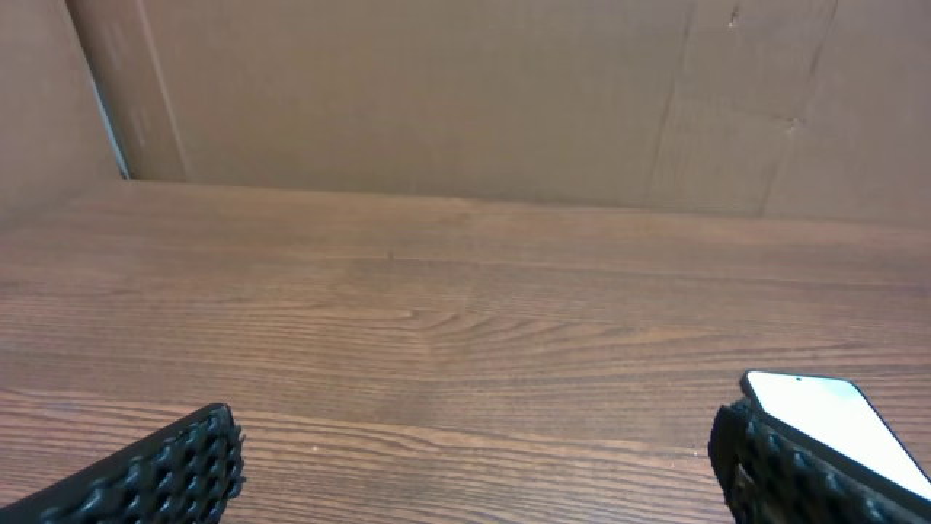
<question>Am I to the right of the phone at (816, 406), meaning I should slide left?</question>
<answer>no</answer>
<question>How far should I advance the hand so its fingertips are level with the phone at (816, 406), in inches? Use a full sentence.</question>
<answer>Along the tool axis, the phone at (816, 406) sits beyond the tool tip by 6.6 in.</answer>
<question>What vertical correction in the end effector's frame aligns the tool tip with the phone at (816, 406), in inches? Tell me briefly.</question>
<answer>It's 5.9 in down.</answer>
